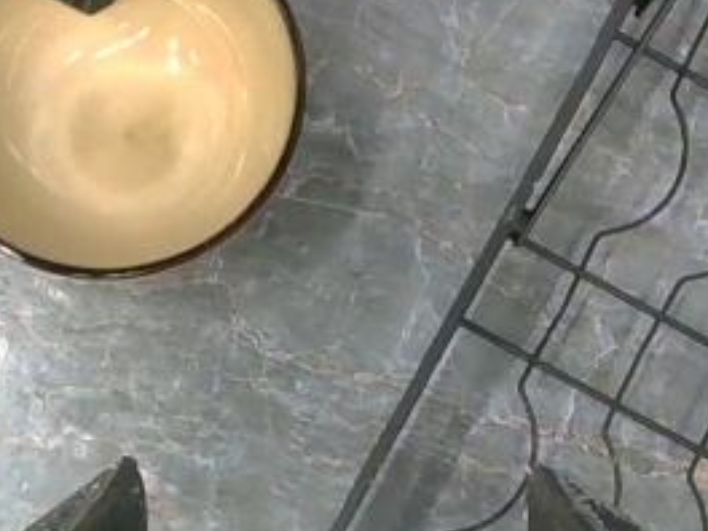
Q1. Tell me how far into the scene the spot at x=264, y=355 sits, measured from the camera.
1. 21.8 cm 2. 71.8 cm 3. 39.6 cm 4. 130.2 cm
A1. 3

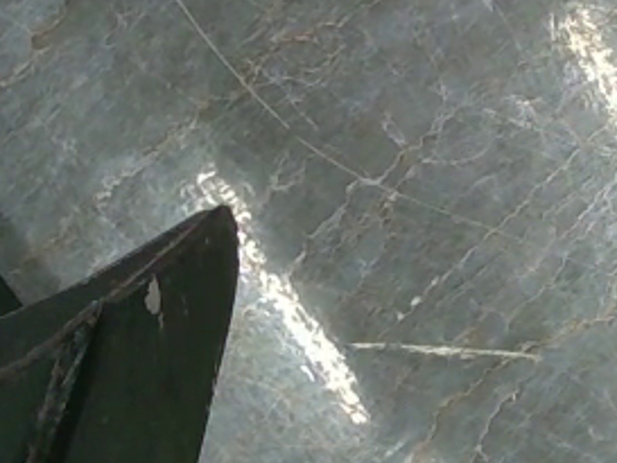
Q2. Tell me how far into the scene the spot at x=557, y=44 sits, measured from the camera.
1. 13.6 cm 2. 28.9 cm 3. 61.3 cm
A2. 2

